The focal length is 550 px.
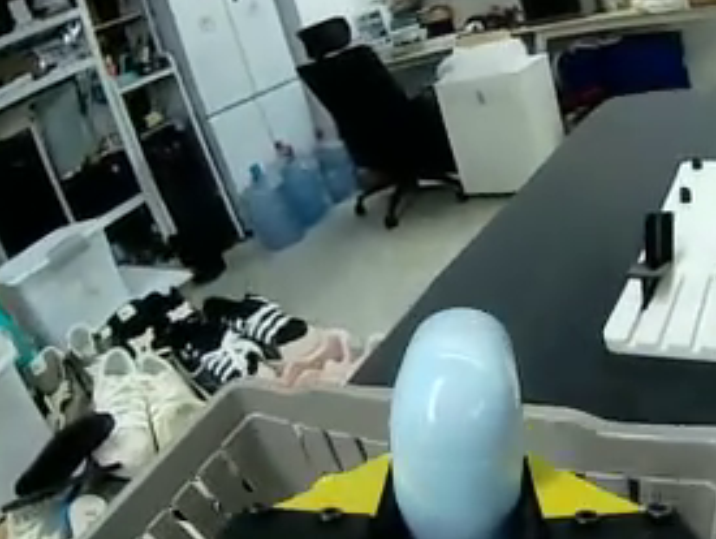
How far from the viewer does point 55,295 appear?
3.801 feet

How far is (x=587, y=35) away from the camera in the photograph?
2.667 m

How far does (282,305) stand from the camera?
8.149ft

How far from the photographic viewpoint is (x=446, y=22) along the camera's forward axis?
3.408 metres

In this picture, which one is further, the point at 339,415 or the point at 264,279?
the point at 264,279

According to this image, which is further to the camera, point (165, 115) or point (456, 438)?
point (165, 115)

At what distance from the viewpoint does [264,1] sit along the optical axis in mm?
3415

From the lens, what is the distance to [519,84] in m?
2.216

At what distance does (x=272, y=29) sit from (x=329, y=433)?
12.168 ft

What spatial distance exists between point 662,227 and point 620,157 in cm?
28.9

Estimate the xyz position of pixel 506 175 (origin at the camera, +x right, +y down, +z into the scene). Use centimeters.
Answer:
(71.0, -45.5, 256.1)

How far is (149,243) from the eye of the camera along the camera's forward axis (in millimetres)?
3156

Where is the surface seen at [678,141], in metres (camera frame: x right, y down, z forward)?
(0.377, -0.154, 0.564)

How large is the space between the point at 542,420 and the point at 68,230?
1.491m

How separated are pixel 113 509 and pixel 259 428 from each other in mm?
93

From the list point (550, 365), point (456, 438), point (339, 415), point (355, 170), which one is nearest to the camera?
point (456, 438)

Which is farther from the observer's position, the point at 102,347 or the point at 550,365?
the point at 102,347

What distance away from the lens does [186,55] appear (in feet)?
10.022

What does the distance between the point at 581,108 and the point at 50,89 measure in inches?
125.68

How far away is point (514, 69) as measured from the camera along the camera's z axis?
7.287 ft

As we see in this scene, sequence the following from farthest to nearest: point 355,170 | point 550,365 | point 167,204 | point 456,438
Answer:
1. point 355,170
2. point 167,204
3. point 550,365
4. point 456,438

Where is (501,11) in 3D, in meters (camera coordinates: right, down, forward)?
(0.859, -1.650, 3.144)

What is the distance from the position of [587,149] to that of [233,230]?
3029 millimetres
